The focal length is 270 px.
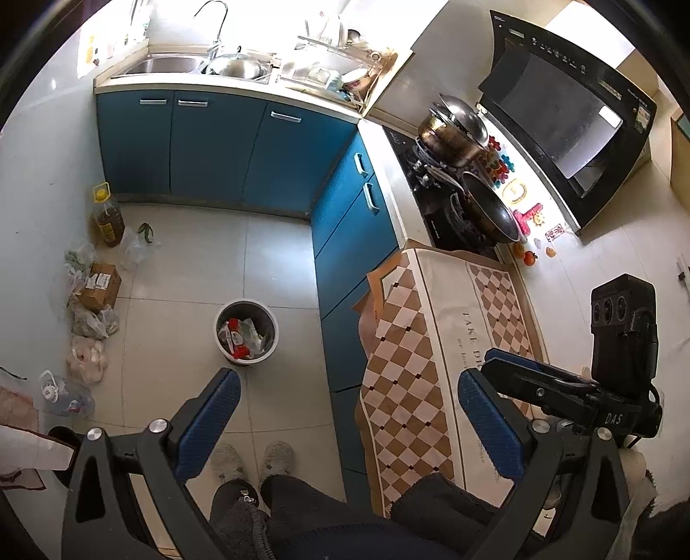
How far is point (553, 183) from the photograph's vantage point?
635mm

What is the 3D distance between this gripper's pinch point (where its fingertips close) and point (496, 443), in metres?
0.085

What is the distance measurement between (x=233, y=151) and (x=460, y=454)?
4.398 feet

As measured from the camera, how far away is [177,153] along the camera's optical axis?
0.878 meters

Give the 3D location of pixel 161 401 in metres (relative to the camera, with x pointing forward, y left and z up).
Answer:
(0.791, 0.755, -0.459)

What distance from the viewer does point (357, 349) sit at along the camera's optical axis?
885 mm

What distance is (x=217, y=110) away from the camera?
29.79 inches

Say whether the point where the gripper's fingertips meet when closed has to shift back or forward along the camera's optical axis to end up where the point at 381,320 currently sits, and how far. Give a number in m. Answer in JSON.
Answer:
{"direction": "forward", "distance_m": 0.547}

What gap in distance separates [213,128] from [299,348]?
3.518 feet

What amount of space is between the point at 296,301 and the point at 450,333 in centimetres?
88.0

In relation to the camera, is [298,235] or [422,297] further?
[298,235]

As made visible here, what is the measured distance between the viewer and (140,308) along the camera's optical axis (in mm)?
907

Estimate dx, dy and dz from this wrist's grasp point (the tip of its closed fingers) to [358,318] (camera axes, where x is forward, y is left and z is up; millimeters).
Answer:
(764, -42, -66)

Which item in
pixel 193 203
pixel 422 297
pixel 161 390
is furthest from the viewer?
pixel 193 203

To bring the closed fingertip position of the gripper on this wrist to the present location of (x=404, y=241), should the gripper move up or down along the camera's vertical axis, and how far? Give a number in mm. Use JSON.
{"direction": "up", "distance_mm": 163}

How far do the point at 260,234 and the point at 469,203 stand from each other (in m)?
1.088

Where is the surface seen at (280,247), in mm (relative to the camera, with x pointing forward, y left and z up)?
(1395, 366, 230)

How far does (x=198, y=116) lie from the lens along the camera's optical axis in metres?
0.751

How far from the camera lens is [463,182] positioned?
71.6cm

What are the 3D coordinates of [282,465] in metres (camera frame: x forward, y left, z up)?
(0.864, 0.260, -0.721)

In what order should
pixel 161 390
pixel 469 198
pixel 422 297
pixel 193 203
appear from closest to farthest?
1. pixel 422 297
2. pixel 469 198
3. pixel 161 390
4. pixel 193 203

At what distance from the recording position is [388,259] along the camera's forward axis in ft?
2.343

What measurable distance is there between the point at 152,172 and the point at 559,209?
1.752m

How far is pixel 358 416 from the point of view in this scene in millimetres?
704

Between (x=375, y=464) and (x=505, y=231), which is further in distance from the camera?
(x=505, y=231)

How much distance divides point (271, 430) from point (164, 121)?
1.387 metres

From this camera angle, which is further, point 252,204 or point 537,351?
point 252,204
